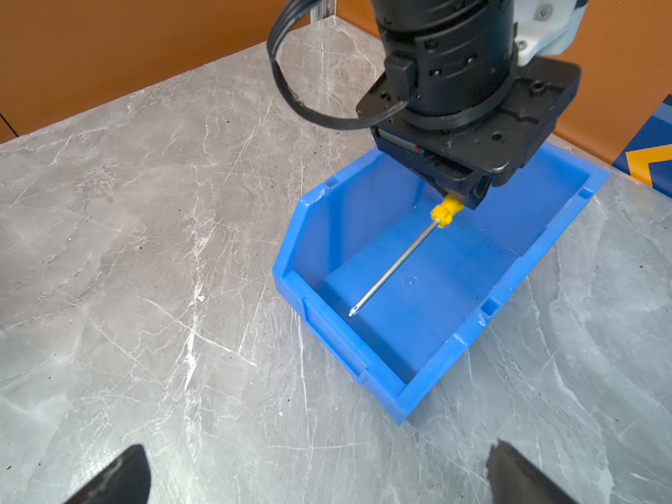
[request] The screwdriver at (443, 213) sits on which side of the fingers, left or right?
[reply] right
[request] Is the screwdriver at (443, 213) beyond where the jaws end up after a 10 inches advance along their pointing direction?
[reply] no
